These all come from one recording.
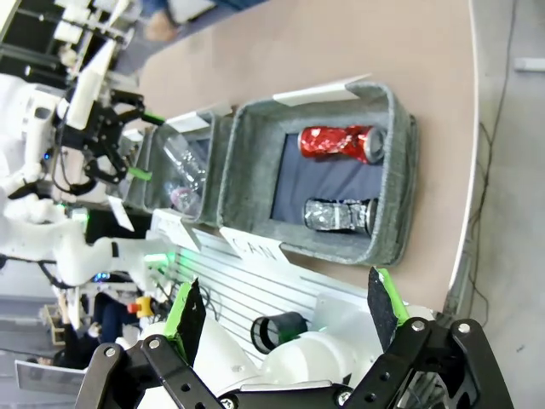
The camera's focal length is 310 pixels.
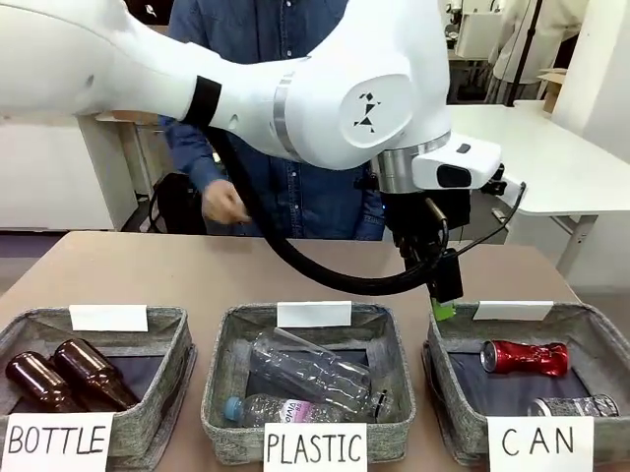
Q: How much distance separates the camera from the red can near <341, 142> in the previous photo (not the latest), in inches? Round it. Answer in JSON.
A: {"result_in": 17}
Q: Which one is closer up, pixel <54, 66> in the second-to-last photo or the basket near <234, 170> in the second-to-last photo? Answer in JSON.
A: {"result": "basket near <234, 170> in the second-to-last photo"}
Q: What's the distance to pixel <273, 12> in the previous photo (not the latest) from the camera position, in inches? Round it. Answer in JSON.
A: {"result_in": 25}
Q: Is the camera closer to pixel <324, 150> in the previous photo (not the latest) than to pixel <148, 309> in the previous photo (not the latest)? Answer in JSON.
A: {"result": true}
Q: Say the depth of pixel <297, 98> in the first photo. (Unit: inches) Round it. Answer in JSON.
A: {"result_in": 17}
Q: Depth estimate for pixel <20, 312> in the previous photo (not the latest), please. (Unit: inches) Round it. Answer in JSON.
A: {"result_in": 156}
